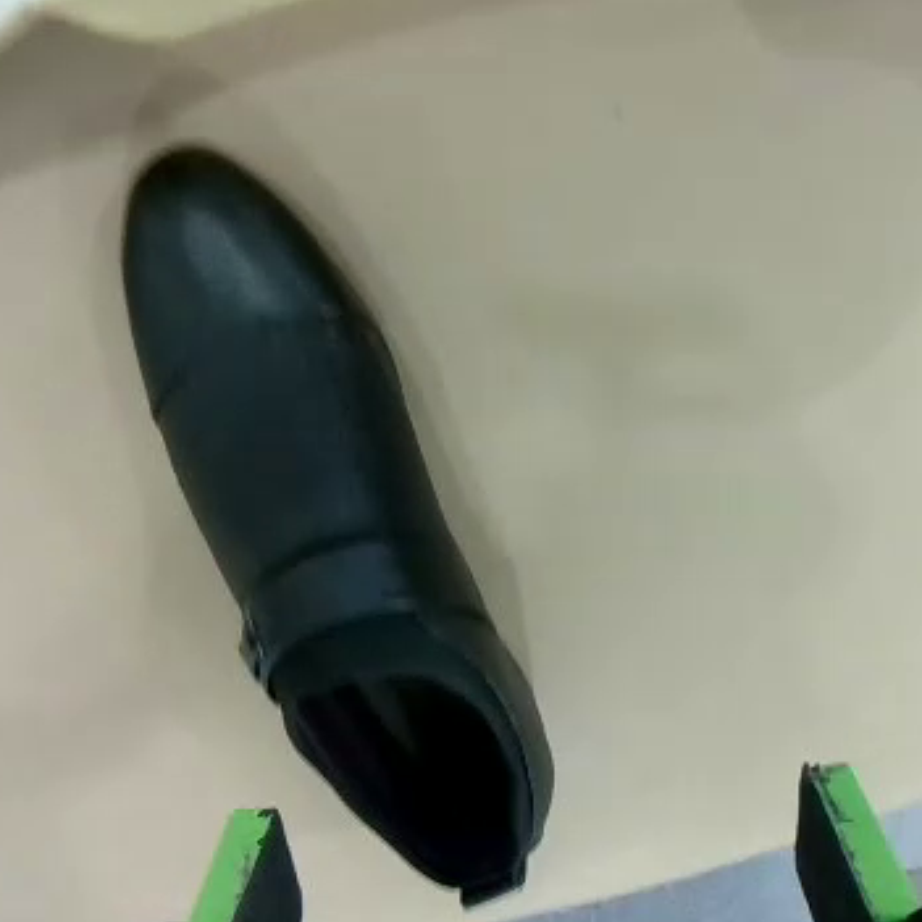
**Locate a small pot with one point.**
I don't see a small pot.

